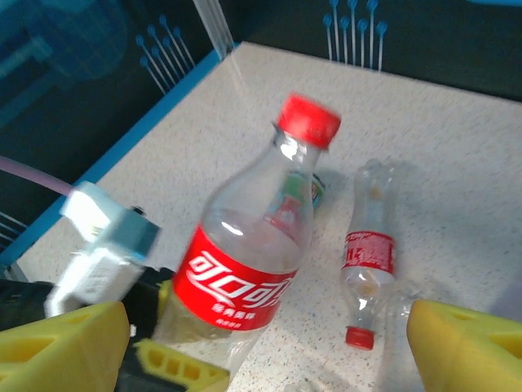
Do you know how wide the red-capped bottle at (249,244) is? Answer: To fit around the red-capped bottle at (249,244), the fingers should spread 6.0 centimeters.
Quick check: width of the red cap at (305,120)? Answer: From the image, the width of the red cap at (305,120) is estimated at 1.9 centimeters.
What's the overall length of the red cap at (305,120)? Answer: At full length, the red cap at (305,120) measures close to 2.9 centimeters.
